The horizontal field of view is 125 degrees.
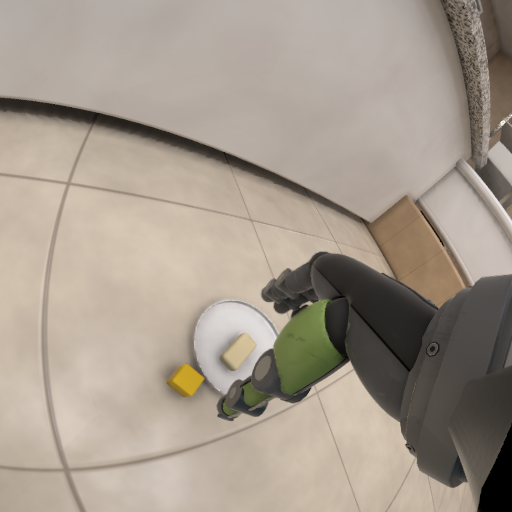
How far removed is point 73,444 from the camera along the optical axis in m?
0.130

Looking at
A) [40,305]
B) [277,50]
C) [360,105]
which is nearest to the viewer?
[40,305]

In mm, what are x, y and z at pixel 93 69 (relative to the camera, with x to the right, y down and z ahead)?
(-318, -365, 277)

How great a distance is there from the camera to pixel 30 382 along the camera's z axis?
13.7 centimetres

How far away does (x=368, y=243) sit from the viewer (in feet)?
3.659

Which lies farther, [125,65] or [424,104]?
[424,104]

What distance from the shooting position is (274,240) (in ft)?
1.852

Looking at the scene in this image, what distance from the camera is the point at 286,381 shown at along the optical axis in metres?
0.090

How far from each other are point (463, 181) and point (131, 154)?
156.0cm

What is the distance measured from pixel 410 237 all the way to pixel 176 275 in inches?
46.69

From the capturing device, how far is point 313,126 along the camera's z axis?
588mm

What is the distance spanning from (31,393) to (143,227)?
0.291m

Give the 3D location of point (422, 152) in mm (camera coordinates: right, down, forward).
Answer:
(748, -465, 801)

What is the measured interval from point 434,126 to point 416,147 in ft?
0.431

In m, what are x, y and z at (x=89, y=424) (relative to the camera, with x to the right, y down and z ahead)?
(-0.173, 0.175, 0.156)

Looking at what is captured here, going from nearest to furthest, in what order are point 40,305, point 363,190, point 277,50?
point 40,305
point 277,50
point 363,190

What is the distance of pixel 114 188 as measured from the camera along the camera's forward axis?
0.350 m

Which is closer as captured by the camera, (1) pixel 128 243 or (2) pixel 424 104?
(1) pixel 128 243

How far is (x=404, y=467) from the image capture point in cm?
35.9

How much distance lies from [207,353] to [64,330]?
0.188 m

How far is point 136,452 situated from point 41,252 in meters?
0.268

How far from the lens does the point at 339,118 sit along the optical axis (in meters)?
0.579

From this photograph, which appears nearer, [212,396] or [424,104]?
[212,396]
